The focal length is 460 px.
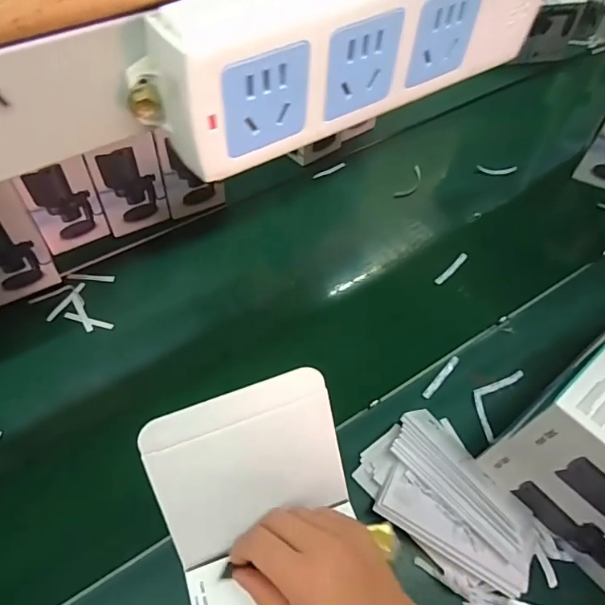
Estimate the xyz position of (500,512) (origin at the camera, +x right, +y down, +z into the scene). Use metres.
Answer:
(0.235, 0.250, 0.573)

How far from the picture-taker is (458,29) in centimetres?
18.9

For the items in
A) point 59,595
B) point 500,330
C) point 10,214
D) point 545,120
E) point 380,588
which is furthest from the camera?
point 545,120

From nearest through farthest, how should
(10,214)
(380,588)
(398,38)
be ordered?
1. (398,38)
2. (380,588)
3. (10,214)

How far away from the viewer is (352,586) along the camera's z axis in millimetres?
299

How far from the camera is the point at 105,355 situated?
75.4 cm

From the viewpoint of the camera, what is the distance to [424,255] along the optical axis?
89.4 centimetres

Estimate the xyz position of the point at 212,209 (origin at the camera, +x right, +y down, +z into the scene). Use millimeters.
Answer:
(-188, -193, 945)

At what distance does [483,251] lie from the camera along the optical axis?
134.2 centimetres

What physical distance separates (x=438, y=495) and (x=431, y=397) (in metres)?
0.160

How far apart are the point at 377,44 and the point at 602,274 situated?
2.967ft

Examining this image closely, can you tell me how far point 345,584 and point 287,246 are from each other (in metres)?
0.848

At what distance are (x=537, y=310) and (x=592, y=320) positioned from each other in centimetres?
8.2

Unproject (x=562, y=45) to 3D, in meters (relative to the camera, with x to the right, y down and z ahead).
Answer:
(0.671, -0.672, 1.256)

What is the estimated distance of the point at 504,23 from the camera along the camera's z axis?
0.667 feet

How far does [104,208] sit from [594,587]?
3.008ft

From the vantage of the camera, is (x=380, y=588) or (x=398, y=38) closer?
(x=398, y=38)

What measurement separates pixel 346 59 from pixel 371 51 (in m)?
0.011

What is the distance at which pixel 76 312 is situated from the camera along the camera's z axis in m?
0.784

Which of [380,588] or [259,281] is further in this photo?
[259,281]

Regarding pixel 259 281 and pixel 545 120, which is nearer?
pixel 259 281

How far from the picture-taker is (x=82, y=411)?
0.684 meters

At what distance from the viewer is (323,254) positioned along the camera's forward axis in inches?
44.14
